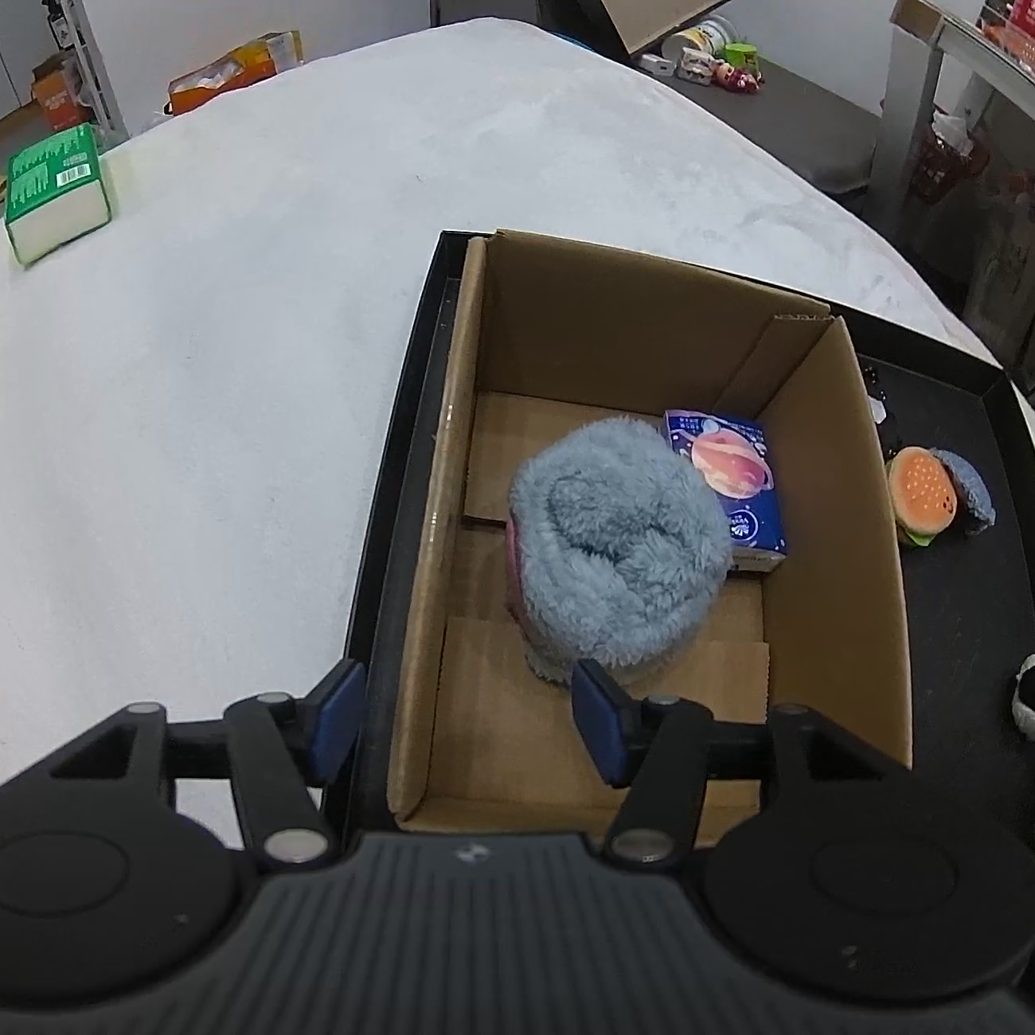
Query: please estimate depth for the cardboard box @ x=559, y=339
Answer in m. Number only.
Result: 0.241
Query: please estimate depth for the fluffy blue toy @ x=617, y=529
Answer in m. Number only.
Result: 0.187
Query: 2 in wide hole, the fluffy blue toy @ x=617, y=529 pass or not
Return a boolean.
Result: False
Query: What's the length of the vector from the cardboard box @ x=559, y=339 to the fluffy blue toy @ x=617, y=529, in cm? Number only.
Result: 9.8
